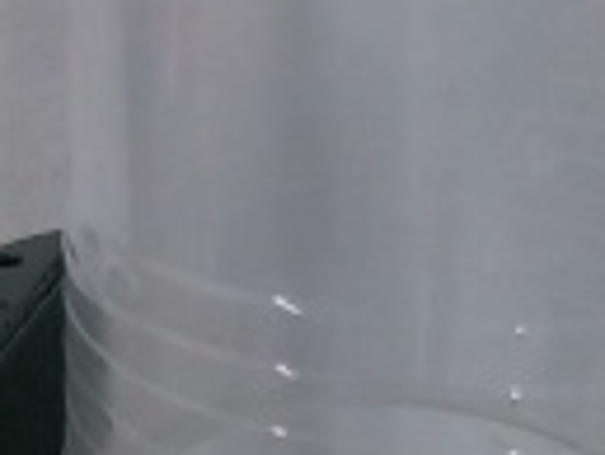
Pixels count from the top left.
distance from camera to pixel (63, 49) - 20.0 cm.
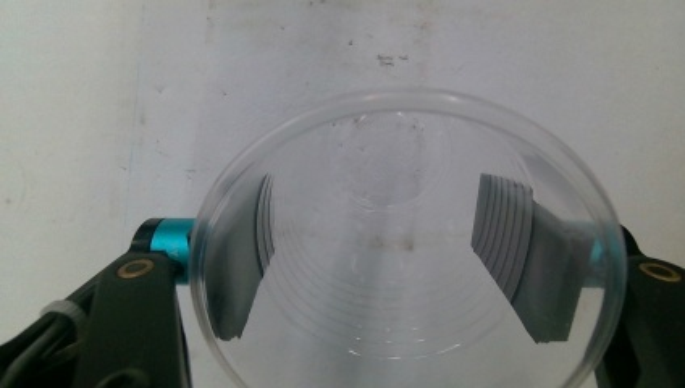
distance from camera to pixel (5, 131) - 20.0 cm.
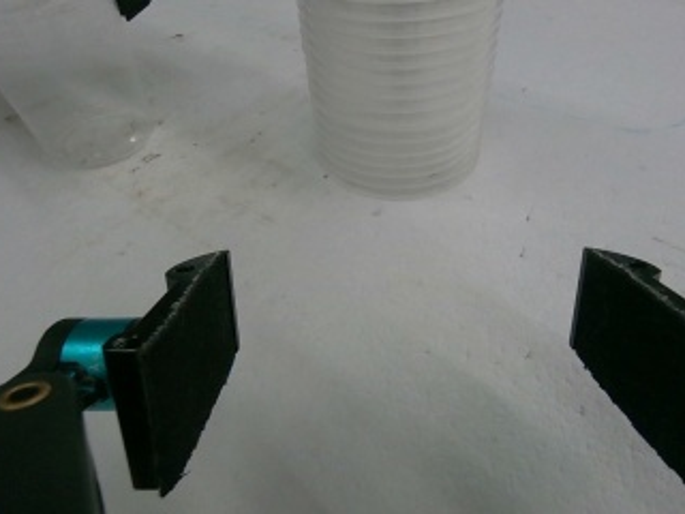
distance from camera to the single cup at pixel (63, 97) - 18.8 cm.
